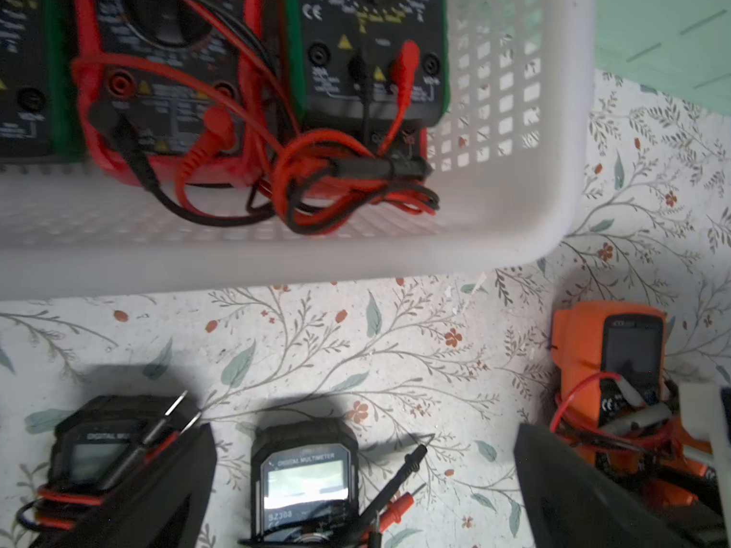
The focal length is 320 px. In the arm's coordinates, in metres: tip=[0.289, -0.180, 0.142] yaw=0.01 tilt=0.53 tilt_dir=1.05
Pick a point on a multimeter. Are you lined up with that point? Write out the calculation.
Multimeter: pixel (305, 457)
Where the gripper would land: (305, 337)
Error right in the image ≈ -0.004 m
Error up in the image ≈ -0.061 m
Image right, in the arm's axes = (cos(yaw), sin(yaw)) = (cos(0.01), sin(0.01)) = (1.000, 0.010)
Image up, in the arm's axes = (-sin(yaw), cos(yaw)) = (-0.010, 1.000)
Move = error right * image right + error up * image up = -0.004 * (1.000, 0.010) + (-0.061) * (-0.010, 1.000) = (-0.003, -0.061) m
New position = tip + move = (0.289, -0.180) + (-0.003, -0.061) = (0.286, -0.241) m
Length of the move = sqrt((-0.003)^2 + (-0.061)^2) = 0.061 m
Lined up (within 0.02 m)? 0.061 >= 0.02, so no
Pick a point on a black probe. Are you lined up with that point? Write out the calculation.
Black probe: pixel (132, 457)
Where the gripper would land: (305, 337)
Error right in the image ≈ -0.090 m
Error up in the image ≈ -0.042 m
Image right, in the arm's axes = (cos(yaw), sin(yaw)) = (cos(0.01), sin(0.01)) = (1.000, 0.010)
Image up, in the arm's axes = (-sin(yaw), cos(yaw)) = (-0.010, 1.000)
Move = error right * image right + error up * image up = -0.090 * (1.000, 0.010) + (-0.042) * (-0.010, 1.000) = (-0.090, -0.043) m
New position = tip + move = (0.289, -0.180) + (-0.090, -0.043) = (0.199, -0.223) m
Length of the move = sqrt((-0.090)^2 + (-0.043)^2) = 0.100 m
Lined up (within 0.02 m)? 0.100 >= 0.02, so no
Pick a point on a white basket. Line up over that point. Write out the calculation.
White basket: pixel (525, 11)
Where the gripper would land: (305, 337)
Error right in the image ≈ 0.094 m
Error up in the image ≈ 0.160 m
Image right, in the arm's axes = (cos(yaw), sin(yaw)) = (cos(0.01), sin(0.01)) = (1.000, 0.010)
Image up, in the arm's axes = (-sin(yaw), cos(yaw)) = (-0.010, 1.000)
Move = error right * image right + error up * image up = 0.094 * (1.000, 0.010) + 0.160 * (-0.010, 1.000) = (0.092, 0.161) m
New position = tip + move = (0.289, -0.180) + (0.092, 0.161) = (0.381, -0.019) m
Length of the move = sqrt(0.092^2 + 0.161^2) = 0.185 m
Lined up before the move (within 0.02 m)? 0.185 >= 0.02, so no
